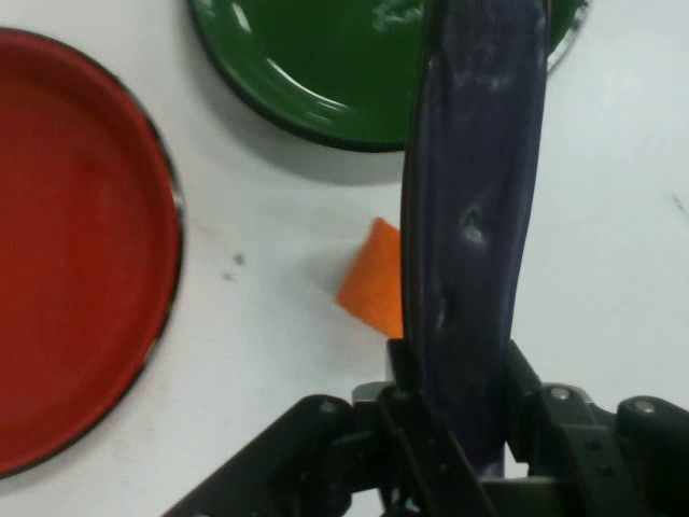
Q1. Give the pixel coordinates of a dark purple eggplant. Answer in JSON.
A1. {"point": [475, 227]}

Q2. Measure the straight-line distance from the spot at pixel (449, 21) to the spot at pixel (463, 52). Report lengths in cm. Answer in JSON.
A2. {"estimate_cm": 0.8}

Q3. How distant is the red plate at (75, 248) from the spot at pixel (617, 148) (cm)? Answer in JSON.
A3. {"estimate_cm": 30.6}

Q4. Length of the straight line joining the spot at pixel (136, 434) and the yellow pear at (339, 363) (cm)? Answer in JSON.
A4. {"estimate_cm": null}

